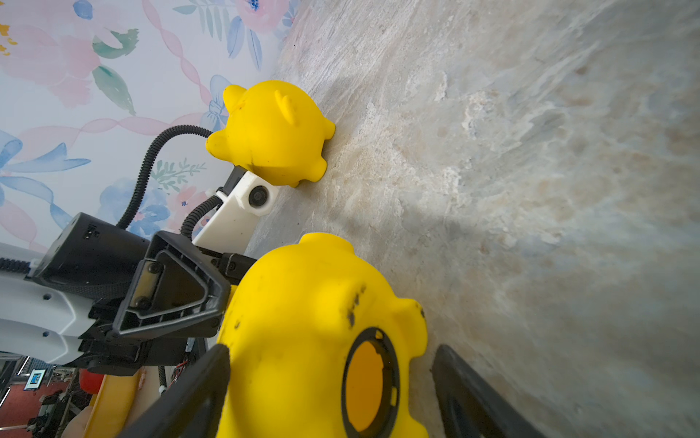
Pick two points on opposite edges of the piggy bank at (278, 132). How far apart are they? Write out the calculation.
Real size ≈ 9.5 cm
Edge pixels: (229, 116), (322, 148)
Size in pixels = √((322 − 229)² + (148 − 116)²) = 98 px
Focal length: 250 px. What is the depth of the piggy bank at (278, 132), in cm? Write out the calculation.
Depth = focal length × real size ÷ size in pixels = 250 × 9.5 ÷ 98 = 24.2 cm
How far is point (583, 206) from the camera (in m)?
0.112
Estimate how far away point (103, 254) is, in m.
0.203
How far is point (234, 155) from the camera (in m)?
0.250
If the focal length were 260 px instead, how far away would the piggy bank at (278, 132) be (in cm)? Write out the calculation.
Depth = focal length × real size ÷ size in pixels = 260 × 9.5 ÷ 98 = 25.2 cm
